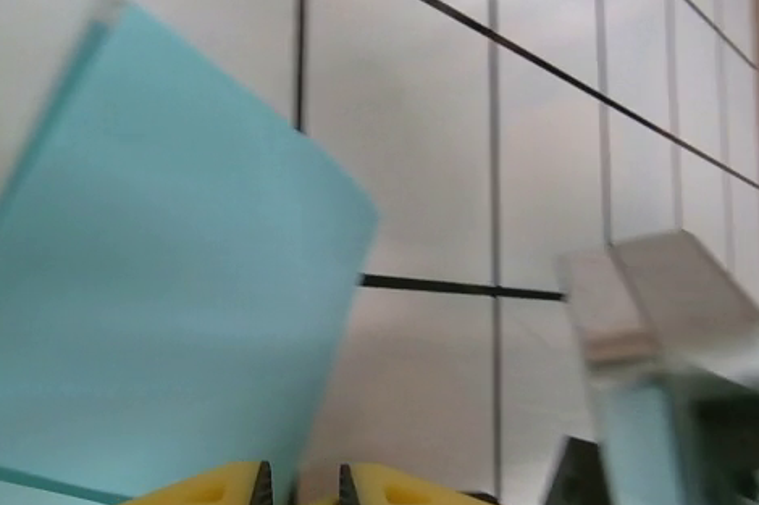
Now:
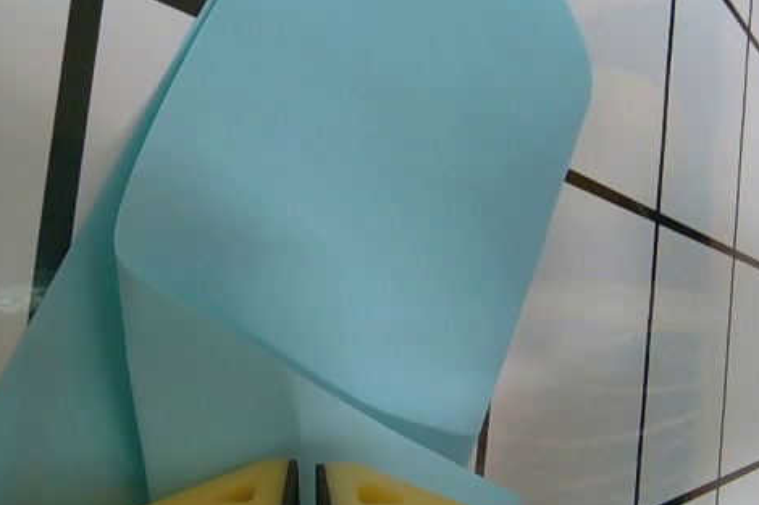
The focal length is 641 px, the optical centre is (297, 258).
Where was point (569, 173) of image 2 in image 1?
[375, 279]
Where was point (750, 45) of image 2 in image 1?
[608, 110]
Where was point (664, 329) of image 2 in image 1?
[519, 388]
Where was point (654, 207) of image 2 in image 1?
[490, 282]
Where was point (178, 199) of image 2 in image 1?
out of view
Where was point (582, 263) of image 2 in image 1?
[400, 352]
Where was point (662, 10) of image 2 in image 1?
[481, 109]
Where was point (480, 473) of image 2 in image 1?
out of view
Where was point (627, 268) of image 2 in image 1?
[461, 344]
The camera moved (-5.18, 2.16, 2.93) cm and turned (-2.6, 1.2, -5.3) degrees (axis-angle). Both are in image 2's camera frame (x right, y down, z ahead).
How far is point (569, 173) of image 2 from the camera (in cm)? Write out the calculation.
Same point in image 1: (375, 279)
Lens distortion: small
Without the rotation = (375, 279) rotated by (2.6, -1.2, 5.3) degrees = (360, 256)
Parallax in x = 360 - 569 = -209 px
Pixels from centre = 360 - 297 = 63 px
Depth = (focal length * move right - pixels from centre * move ahead) / parallax = (641 * (-5.18) - 63 * 2.93) / (-209) = (-3320.38 - 184.59) / (-209) = -3504.97 / (-209) = 16.8 cm
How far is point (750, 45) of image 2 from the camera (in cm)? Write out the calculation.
Same point in image 1: (608, 110)
Lens distortion: small
Without the rotation = (608, 110) rotated by (2.6, -1.2, 5.3) degrees = (608, 110)
Parallax in x = 608 - 750 = -142 px
Pixels from centre = 608 - 297 = 311 px
Depth = (focal length * move right - pixels from centre * move ahead) / parallax = (641 * (-5.18) - 311 * 2.93) / (-142) = (-3320.38 - 911.23) / (-142) = -4231.61 / (-142) = 29.8 cm
